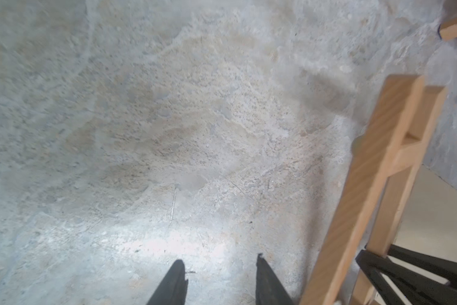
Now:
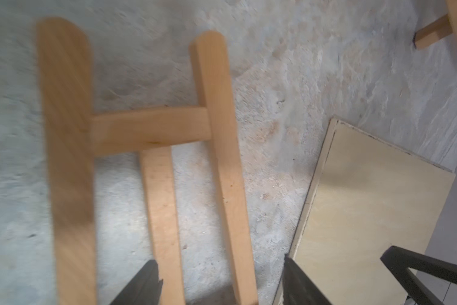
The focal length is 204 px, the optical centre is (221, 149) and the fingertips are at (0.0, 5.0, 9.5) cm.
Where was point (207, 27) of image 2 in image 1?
[354, 94]
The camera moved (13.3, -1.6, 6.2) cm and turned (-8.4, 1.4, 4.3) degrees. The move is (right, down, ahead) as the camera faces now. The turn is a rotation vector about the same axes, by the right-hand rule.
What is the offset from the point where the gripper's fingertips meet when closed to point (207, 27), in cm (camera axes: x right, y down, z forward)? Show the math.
In image 1: (354, 94)
Lens distortion: small
Corrected for the turn = (354, 94) rotated by (8.4, -1.4, -4.3) degrees = (348, 51)
Parallax in x = 348 − 207 = 141 px
Pixels from centre = 348 − 221 = 127 px
Depth = (focal length × move right − pixels from centre × move ahead) ÷ parallax = (204 × 13.3 − 127 × 6.2) ÷ 141 = (2713.2 − 787.4) ÷ 141 = 1925.8 ÷ 141 = 13.7 cm
Right of the camera ≈ -0.9 cm
Down from the camera ≈ -7.7 cm
Offset = (right, down, depth) − fingertips = (-0.9, -7.7, 13.7) − (0.0, 5.0, 9.5) = (-0.9, -12.7, 4.2) cm
Would closing now pinch that exact spot? no
